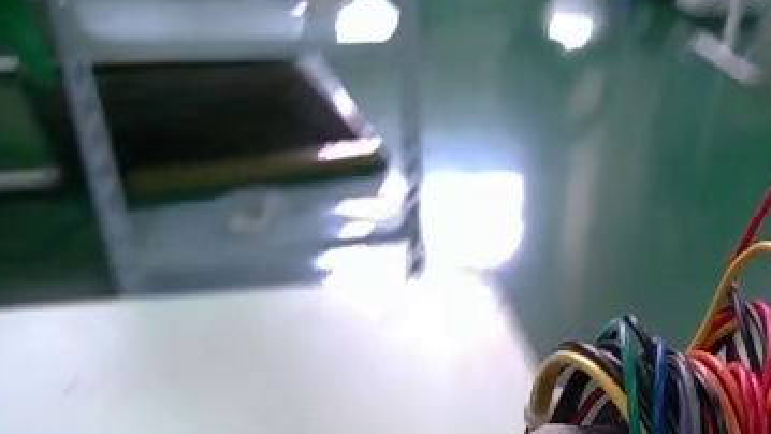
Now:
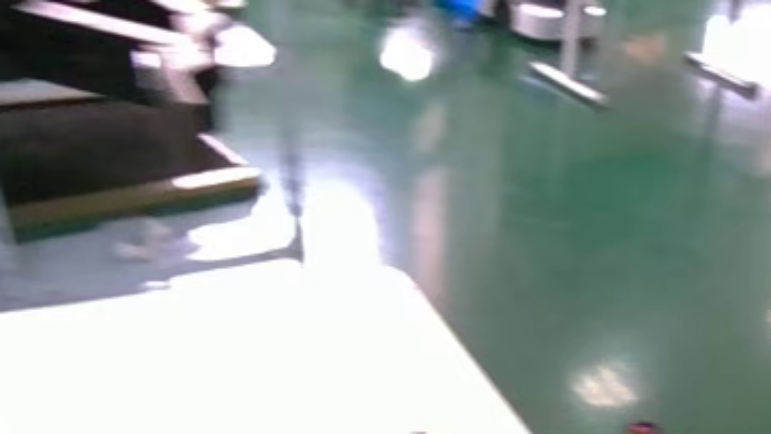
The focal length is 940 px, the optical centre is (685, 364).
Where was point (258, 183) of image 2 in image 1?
[381, 159]
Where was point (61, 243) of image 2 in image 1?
[178, 212]
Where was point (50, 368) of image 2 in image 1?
[102, 371]
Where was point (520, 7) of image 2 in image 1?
out of view
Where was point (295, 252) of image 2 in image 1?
[409, 235]
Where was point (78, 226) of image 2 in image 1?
[199, 193]
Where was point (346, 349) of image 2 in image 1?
[415, 375]
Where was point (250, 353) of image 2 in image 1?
[311, 371]
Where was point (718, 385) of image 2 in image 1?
out of view
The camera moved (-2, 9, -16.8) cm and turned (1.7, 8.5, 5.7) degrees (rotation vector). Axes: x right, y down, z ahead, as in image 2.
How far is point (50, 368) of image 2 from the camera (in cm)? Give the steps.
In image 1: (102, 371)
Lens distortion: small
With the camera's turn undone = (102, 371) rotated by (-1.7, -8.5, -5.7) degrees = (-108, 473)
Disparity in x = -108 - 50 = -158 px
Pixels from centre = -108 - 685 = -793 px
Depth = (focal length × move right - pixels from centre × move ahead) / disparity = (940 × (-2) - (-793) × (-16.8)) / (-158) = (-1880 - 13322.4) / (-158) = -15202.4 / (-158) = 96.2 cm
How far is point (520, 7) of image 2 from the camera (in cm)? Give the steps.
In image 1: out of view, so can't triangulate
Depth by eye ≈ 415.5 cm
